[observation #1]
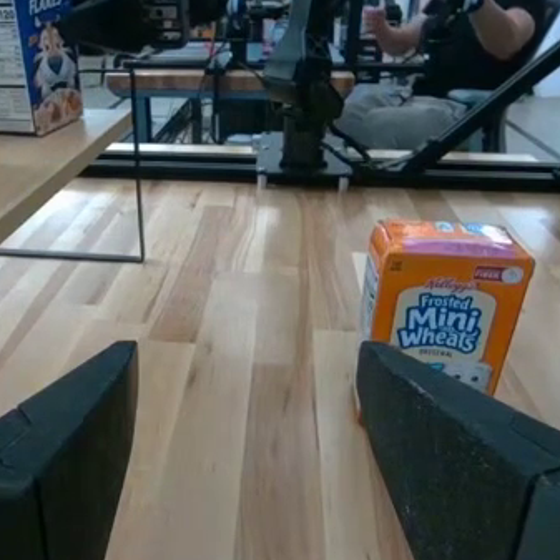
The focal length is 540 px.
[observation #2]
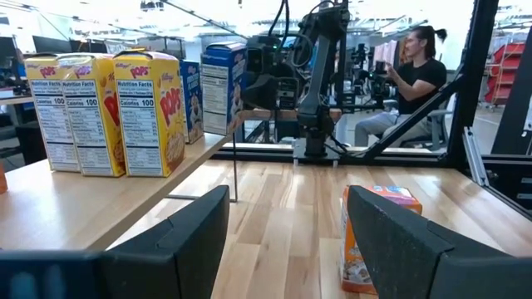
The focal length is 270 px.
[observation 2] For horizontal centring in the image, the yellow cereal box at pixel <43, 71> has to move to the right.
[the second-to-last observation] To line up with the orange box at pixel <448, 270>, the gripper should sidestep right.
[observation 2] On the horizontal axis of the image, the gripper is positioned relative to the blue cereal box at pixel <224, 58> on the right.
